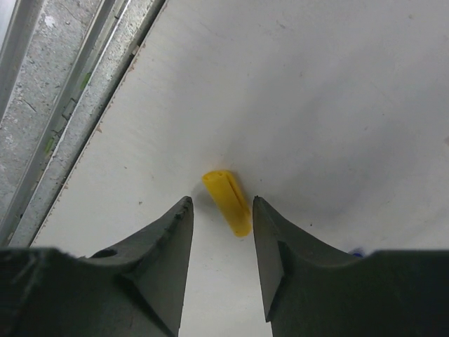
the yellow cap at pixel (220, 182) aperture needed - 1.5 cm
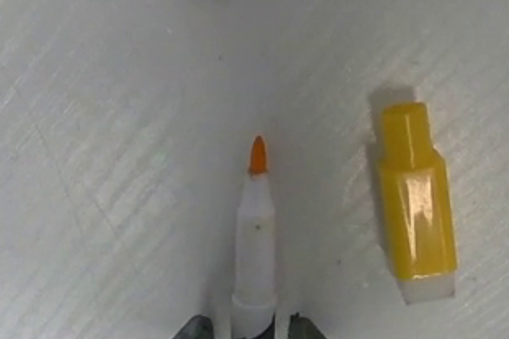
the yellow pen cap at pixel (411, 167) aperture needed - 1.3 cm
